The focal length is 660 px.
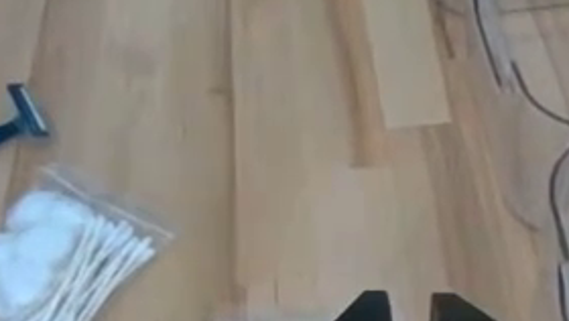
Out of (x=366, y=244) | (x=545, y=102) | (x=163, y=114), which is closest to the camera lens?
(x=366, y=244)

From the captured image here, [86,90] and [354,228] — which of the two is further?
[86,90]

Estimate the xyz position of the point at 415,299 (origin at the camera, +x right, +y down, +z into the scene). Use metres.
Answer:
(0.069, 0.073, 0.335)

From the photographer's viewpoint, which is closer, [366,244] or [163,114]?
[366,244]

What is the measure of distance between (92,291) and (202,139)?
11.4 cm

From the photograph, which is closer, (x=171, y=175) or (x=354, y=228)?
(x=354, y=228)

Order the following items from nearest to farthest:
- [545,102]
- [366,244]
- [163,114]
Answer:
[366,244] < [545,102] < [163,114]

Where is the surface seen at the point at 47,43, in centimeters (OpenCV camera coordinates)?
(-16.3, -8.1, 48.6)

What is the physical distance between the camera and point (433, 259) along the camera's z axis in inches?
13.68

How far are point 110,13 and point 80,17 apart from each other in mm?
22

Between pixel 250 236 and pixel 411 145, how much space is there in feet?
0.36

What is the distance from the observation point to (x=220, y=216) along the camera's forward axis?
38.3 cm

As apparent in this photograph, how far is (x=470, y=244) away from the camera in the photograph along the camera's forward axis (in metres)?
0.35

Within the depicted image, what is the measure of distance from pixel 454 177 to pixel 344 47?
12.5 centimetres

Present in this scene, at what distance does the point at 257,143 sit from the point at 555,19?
21.9cm

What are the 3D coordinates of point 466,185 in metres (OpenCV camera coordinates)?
(0.105, 0.015, 0.371)

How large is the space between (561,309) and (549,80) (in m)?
0.16

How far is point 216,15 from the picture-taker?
0.48 meters

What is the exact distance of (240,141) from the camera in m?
0.41

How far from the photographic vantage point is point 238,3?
1.590 feet

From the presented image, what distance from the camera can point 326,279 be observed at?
35.0 cm

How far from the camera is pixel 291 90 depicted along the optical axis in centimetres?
43.1

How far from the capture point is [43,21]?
50.1cm
